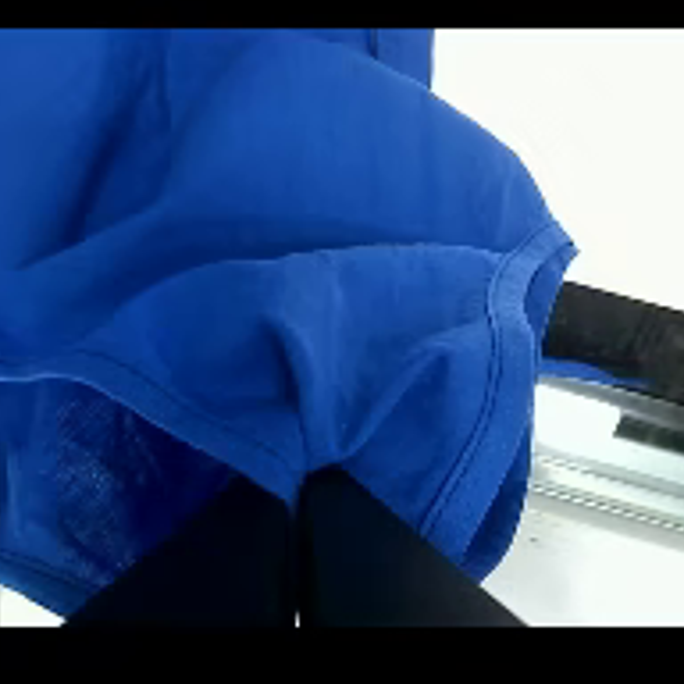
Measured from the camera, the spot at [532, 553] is 39.8 cm away.
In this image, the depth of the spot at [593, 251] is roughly 32.6 cm.
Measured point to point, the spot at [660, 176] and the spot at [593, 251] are 3.5 cm apart.
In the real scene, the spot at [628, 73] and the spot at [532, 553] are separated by 22.1 cm, point to point.
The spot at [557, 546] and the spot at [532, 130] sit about 19.7 cm from each other.
